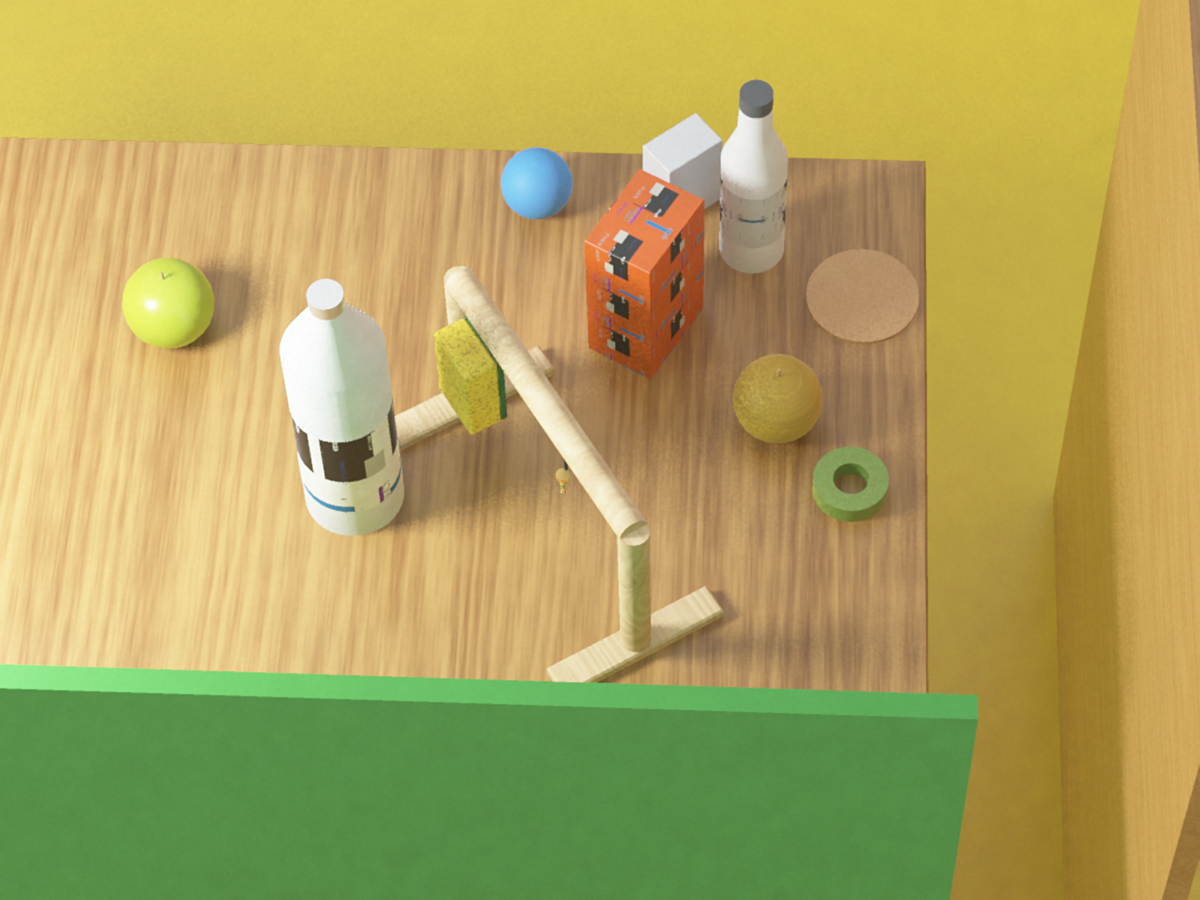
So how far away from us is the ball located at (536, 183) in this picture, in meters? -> 3.19
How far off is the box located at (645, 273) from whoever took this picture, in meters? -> 3.01
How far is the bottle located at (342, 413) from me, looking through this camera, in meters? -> 2.90
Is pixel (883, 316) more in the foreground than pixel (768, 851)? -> No
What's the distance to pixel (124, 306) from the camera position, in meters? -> 3.14
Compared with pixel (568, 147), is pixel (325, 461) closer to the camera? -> Yes
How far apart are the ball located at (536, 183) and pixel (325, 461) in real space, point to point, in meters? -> 0.38
